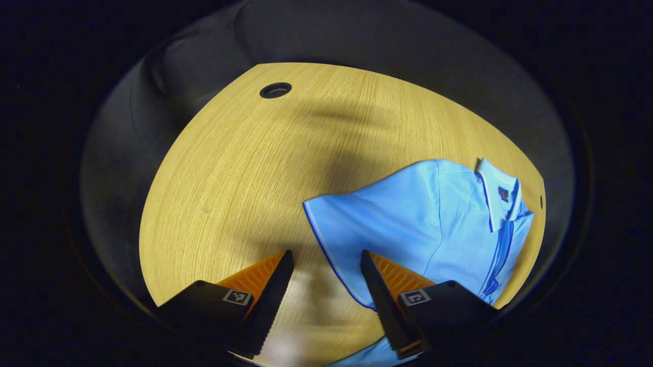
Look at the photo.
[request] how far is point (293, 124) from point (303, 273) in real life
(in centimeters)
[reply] Looks like 19.6 cm.
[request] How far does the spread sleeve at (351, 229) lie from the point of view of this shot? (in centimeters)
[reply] The camera is 14.8 cm from the spread sleeve at (351, 229).
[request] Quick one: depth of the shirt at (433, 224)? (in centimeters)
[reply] 14.7 cm from the camera.
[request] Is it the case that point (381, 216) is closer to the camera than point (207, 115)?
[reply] Yes
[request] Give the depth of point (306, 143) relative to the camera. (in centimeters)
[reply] The camera is 18.1 cm from point (306, 143).
